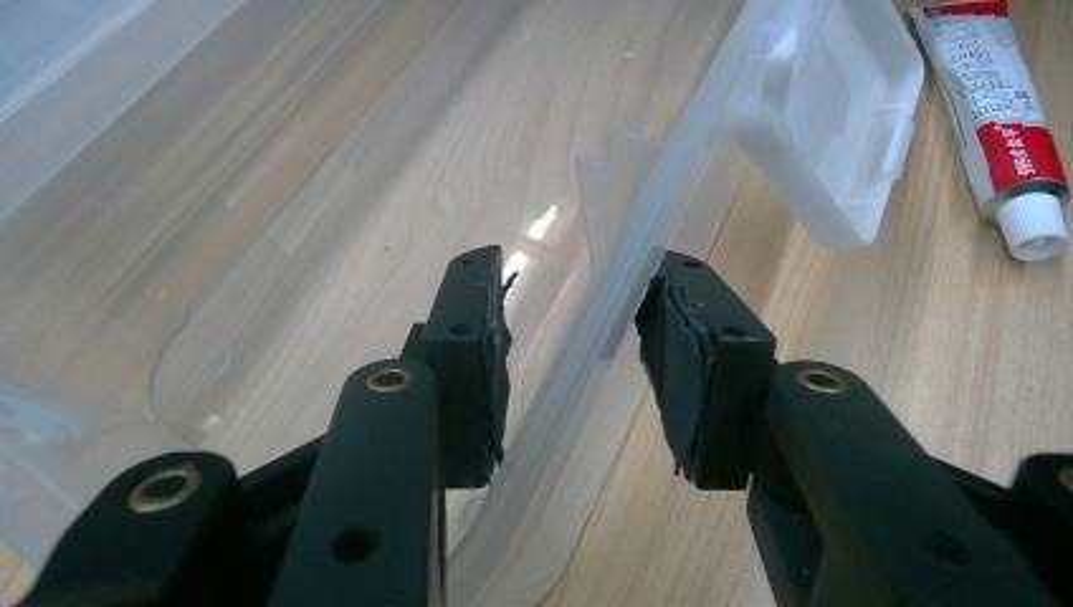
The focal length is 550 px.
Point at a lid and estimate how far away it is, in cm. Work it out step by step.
Location: (1031, 216)
Edge pixels: (1023, 195), (1045, 260)
Size in pixels = sqrt((1045 - 1023)^2 + (260 - 195)^2) = 69 px
Physical size ≈ 2.1 cm
Depth = focal length * physical size / size in pixels = 550 * 2.1 / 69 = 16.7 cm
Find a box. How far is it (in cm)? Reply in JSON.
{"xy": [251, 190], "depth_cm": 24.8}
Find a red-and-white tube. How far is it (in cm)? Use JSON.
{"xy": [1018, 183], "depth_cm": 17.1}
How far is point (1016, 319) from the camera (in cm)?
16.9
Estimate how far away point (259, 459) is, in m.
0.184
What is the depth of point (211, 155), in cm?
26.4
